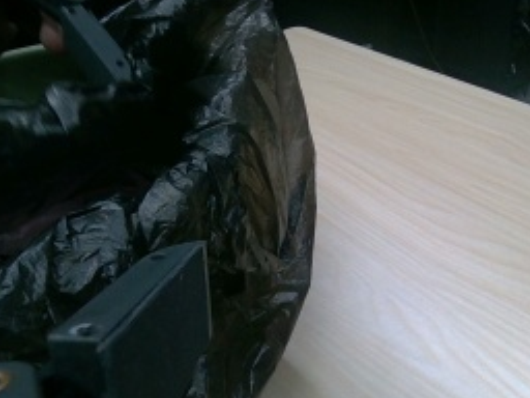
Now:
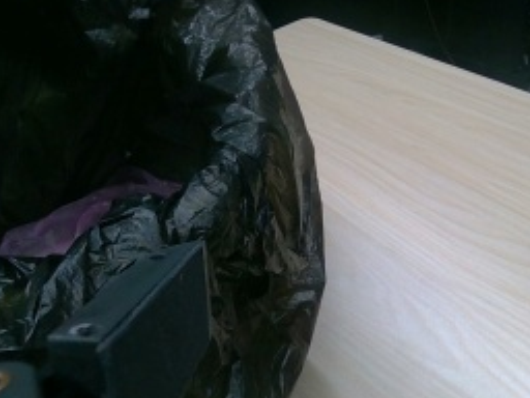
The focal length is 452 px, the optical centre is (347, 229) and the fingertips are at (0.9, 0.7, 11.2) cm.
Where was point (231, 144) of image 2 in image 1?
[200, 144]
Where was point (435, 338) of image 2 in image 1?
[417, 336]
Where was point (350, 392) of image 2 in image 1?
[332, 390]
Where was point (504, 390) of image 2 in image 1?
[483, 386]
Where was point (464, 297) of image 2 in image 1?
[446, 296]
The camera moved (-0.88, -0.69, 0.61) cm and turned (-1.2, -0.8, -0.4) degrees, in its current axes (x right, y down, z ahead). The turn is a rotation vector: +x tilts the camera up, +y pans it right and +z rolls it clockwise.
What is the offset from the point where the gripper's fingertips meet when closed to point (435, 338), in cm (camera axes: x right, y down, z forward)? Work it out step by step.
Same point in image 1: (417, 336)
Lens distortion: small
With the camera's turn undone = (417, 336) rotated by (1.2, 0.8, 0.4) degrees = (422, 327)
Shift in x = 422 - 435 = -13 px
Pixels from centre = 422 - 347 = 75 px
Depth = (focal length × move right - pixels from centre × move ahead) / shift = (452 × (-0.88) - 75 × 0.61) / (-13) = (-397.76 - 45.75) / (-13) = -443.51 / (-13) = 34.1 cm
Right of the camera = (x - centre x) × depth / focal length = (435 - 347) × 34.1 / 452 = 6.6 cm
Down from the camera = (y - centre y) × depth / focal length = (338 - 229) × 34.1 / 452 = 8.2 cm
From the fingertips = (right, down, depth) - fingertips = (6.6, 8.2, 34.1) - (0.9, 0.7, 11.2) = (5.7, 7.5, 22.9) cm
Between the fingers? no
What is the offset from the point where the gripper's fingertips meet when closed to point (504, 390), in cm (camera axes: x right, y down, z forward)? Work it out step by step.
Same point in image 1: (483, 386)
Lens distortion: small
With the camera's turn undone = (483, 386) rotated by (1.2, 0.8, 0.4) degrees = (488, 377)
Shift in x = 488 - 504 = -16 px
Pixels from centre = 488 - 347 = 141 px
Depth = (focal length × move right - pixels from centre × move ahead) / shift = (452 × (-0.88) - 141 × 0.61) / (-16) = (-397.76 - 86.01) / (-16) = -483.77 / (-16) = 30.2 cm
Right of the camera = (x - centre x) × depth / focal length = (504 - 347) × 30.2 / 452 = 10.5 cm
Down from the camera = (y - centre y) × depth / focal length = (390 - 229) × 30.2 / 452 = 10.8 cm
From the fingertips = (right, down, depth) - fingertips = (10.5, 10.8, 30.2) - (0.9, 0.7, 11.2) = (9.6, 10.1, 19.0) cm
Between the fingers? no
